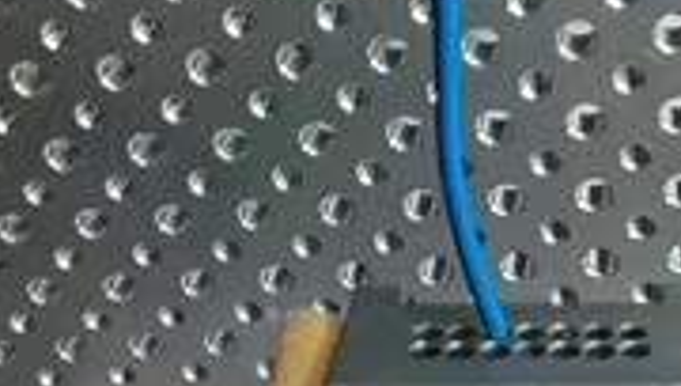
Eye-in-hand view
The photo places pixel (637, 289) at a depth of 10.6 in.
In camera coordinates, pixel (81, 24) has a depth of 9.9 in.
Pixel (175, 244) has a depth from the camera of 11.2 in.
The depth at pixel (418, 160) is 10.2 in.
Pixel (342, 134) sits 10.1 in from the camera.
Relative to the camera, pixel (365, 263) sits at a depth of 11.0 in.
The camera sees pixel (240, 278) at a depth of 11.4 in.
